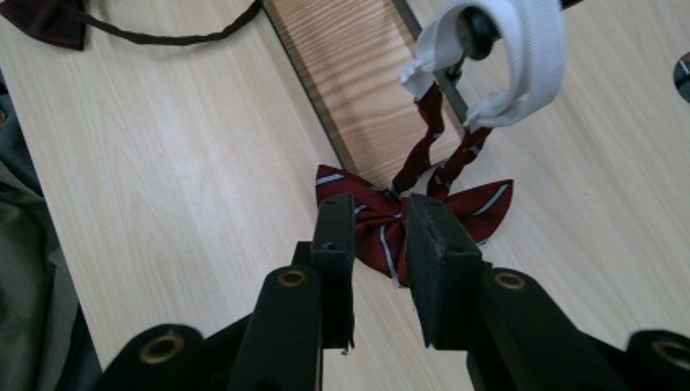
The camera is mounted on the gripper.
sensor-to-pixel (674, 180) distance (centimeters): 26.8
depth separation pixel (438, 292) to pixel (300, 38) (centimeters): 21.0
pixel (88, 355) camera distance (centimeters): 34.3
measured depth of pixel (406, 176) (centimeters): 22.5
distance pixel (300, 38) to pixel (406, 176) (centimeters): 14.9
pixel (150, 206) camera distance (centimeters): 28.1
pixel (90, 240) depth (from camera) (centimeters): 27.9
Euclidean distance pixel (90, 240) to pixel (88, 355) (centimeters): 14.5
